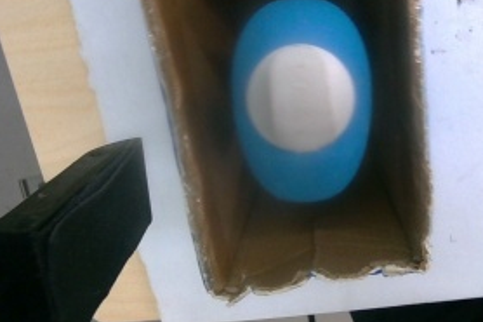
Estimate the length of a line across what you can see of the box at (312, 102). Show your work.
Physical size ≈ 9.8 cm
Endpoints: (168, 110), (422, 96)
Size in the image = √((422 − 168)² + (110 − 96)²) = 254 px
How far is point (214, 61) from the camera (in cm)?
20.9
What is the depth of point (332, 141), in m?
0.118
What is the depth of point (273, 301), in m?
0.349
